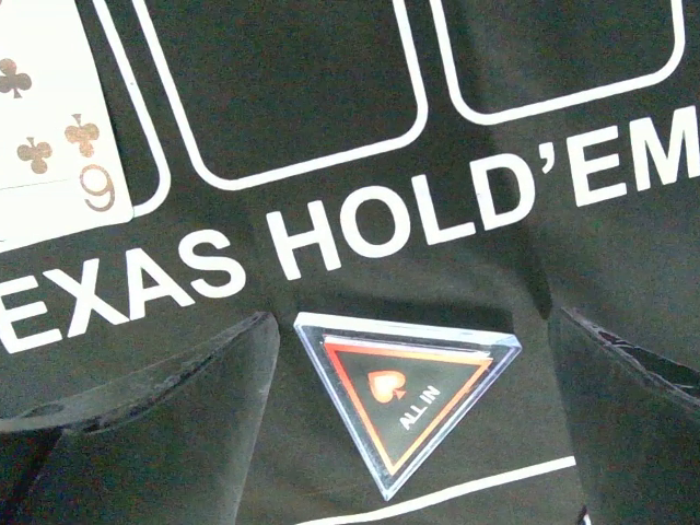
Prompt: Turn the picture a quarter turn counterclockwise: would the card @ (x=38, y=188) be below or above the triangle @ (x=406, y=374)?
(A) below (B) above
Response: (A) below

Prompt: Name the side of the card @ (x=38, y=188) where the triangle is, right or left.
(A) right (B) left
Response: (A) right

